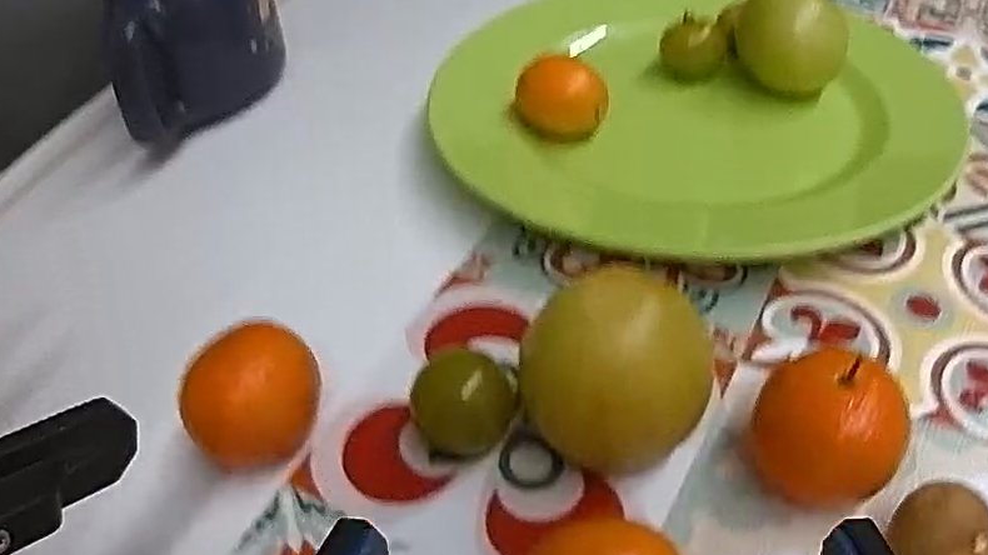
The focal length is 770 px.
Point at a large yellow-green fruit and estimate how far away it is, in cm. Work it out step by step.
Location: (617, 354)
Endpoints: (545, 440), (687, 298)
Size in pixels = sqrt((687 - 545)^2 + (440 - 298)^2) = 201 px
Real size ≈ 4.9 cm
Depth = focal length * real size / size in pixels = 770 * 4.9 / 201 = 18.8 cm
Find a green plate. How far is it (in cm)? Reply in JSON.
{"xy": [720, 168], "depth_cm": 28.6}
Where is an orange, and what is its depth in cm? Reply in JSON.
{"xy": [249, 394], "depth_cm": 18.4}
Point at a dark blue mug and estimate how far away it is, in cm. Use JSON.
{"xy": [193, 21], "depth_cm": 29.8}
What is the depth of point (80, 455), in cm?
11.7
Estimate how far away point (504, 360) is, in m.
0.230
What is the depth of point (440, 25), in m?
0.399
